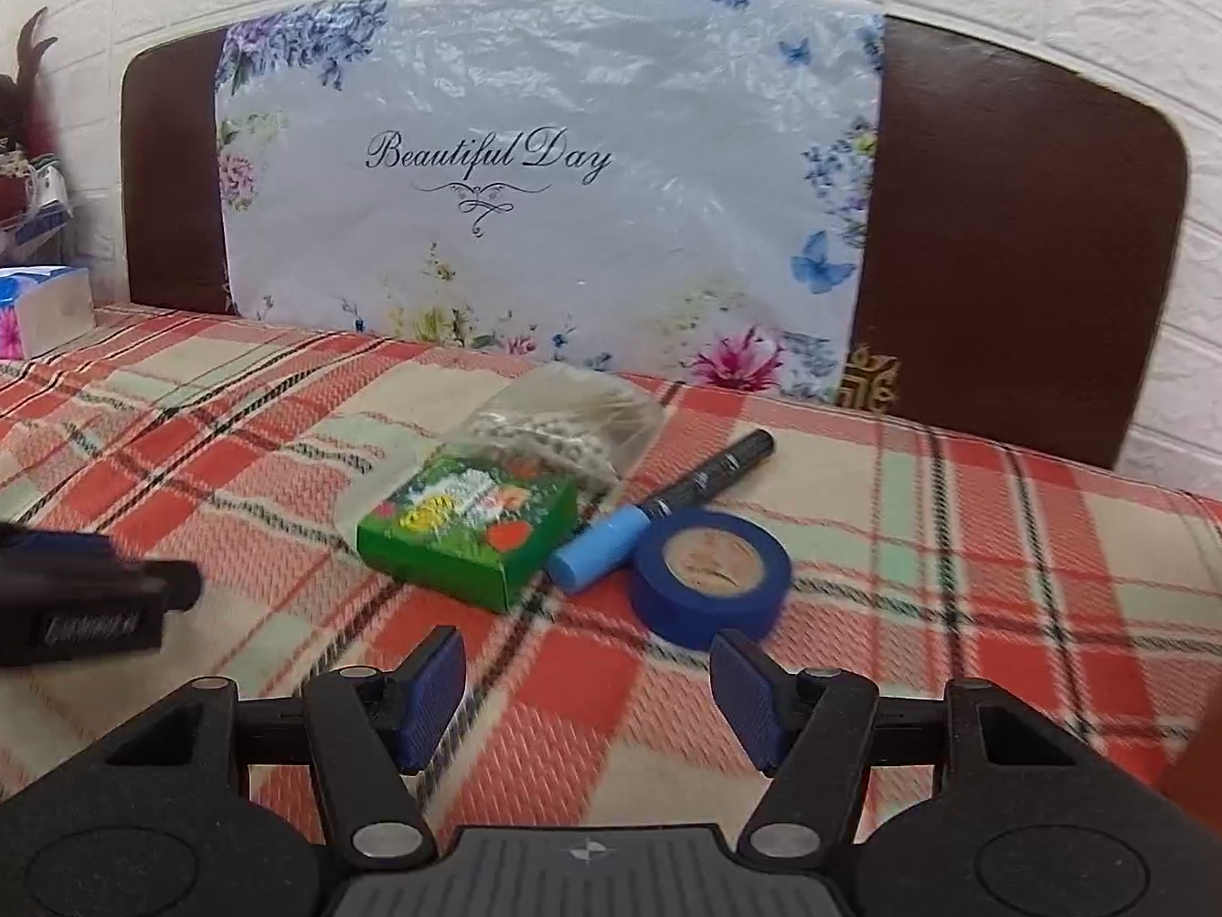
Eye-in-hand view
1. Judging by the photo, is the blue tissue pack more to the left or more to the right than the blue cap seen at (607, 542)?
Left.
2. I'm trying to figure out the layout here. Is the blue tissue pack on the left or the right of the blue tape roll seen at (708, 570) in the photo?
Left.
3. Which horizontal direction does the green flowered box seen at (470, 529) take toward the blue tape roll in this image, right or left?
Right.
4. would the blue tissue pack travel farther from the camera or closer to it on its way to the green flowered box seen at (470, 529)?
Closer.
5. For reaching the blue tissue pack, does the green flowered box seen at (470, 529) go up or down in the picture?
Up.
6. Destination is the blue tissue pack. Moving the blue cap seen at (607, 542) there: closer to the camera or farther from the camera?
Farther.
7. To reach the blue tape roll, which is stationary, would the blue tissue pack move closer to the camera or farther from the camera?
Closer.
